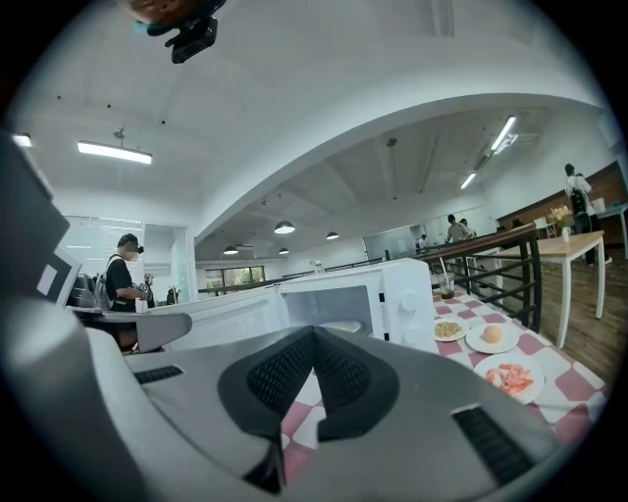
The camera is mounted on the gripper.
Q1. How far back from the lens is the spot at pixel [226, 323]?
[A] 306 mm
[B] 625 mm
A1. [A] 306 mm

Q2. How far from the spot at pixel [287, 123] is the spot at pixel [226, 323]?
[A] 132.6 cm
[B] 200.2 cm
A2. [B] 200.2 cm

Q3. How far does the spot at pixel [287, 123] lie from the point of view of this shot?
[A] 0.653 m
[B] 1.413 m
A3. [B] 1.413 m

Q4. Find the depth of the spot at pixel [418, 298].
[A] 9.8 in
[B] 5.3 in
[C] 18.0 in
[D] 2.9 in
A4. [A] 9.8 in

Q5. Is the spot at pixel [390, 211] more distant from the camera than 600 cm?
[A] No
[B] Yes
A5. [A] No

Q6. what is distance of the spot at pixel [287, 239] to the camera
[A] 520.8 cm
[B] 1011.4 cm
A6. [A] 520.8 cm

